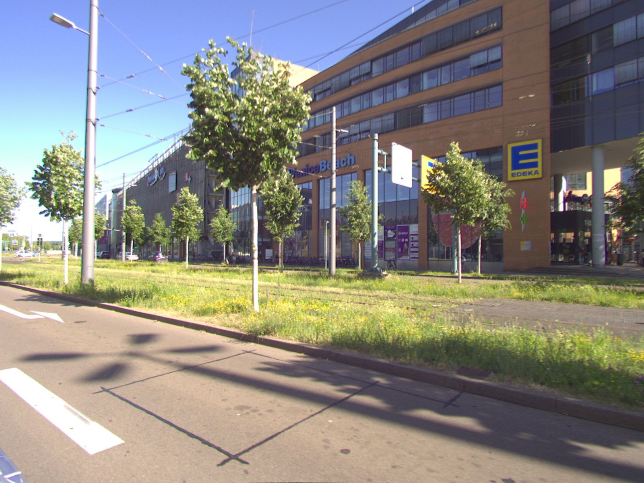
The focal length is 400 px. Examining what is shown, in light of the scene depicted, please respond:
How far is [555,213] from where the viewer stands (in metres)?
37.0

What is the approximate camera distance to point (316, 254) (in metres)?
49.7

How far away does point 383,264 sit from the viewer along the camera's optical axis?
42.4 metres

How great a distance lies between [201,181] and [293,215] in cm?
5063

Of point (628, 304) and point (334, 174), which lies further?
point (334, 174)

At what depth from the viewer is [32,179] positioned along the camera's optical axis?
14846mm

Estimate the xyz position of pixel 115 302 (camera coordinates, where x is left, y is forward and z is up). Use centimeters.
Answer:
(538, 1019, -156)

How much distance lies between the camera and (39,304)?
1077 centimetres

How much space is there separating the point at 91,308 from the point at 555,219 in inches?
1499

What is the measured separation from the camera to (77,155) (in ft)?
50.5

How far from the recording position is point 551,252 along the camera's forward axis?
107 ft

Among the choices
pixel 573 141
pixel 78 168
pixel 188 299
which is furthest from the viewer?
pixel 573 141

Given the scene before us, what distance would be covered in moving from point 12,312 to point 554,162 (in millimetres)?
41704

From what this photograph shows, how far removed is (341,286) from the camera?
60.6 ft

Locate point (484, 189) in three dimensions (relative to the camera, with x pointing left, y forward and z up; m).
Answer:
(-6.86, 17.41, 2.13)

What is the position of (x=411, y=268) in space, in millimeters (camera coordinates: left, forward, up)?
(-8712, 40100, -2556)

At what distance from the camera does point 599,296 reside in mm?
14068

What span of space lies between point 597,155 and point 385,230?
60.7 feet

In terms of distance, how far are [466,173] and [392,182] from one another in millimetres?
5369

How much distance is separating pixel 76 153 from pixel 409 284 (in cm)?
1481

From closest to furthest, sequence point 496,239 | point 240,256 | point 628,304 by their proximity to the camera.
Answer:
point 628,304, point 496,239, point 240,256

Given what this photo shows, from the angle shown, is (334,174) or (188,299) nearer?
(188,299)

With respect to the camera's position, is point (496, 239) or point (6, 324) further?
point (496, 239)
